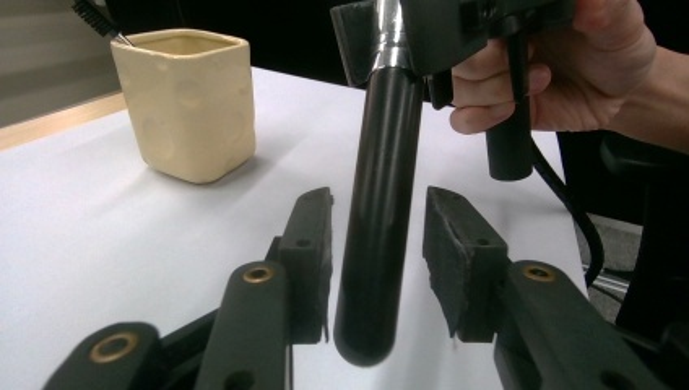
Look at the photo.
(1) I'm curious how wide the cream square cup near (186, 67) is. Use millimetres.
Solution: 95 millimetres
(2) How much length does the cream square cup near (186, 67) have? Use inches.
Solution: 5 inches
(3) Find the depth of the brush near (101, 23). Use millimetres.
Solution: 250 millimetres
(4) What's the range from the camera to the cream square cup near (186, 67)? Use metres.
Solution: 0.24 metres
